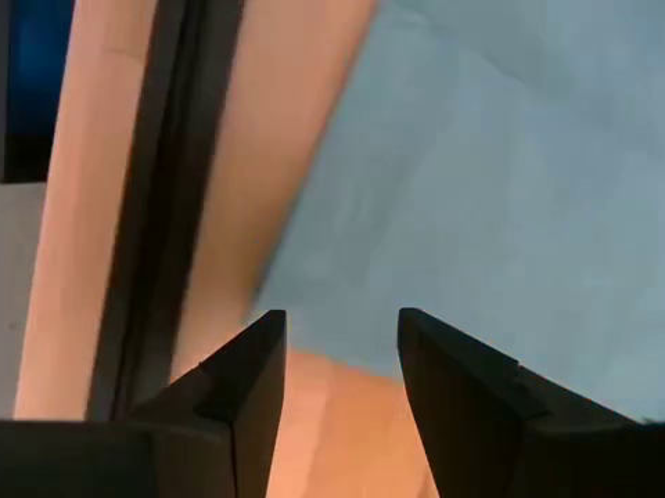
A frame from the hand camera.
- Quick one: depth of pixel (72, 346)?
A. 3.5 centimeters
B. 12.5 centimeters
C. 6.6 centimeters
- B.
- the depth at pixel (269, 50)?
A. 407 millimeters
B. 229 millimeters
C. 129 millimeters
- C.
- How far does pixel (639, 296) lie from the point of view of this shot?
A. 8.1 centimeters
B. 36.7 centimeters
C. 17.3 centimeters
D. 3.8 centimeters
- C.
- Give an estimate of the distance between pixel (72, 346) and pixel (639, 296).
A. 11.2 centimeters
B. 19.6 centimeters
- B.
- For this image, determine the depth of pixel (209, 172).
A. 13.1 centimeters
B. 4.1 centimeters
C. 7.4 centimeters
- A.
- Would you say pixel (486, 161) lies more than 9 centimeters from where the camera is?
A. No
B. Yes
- B.
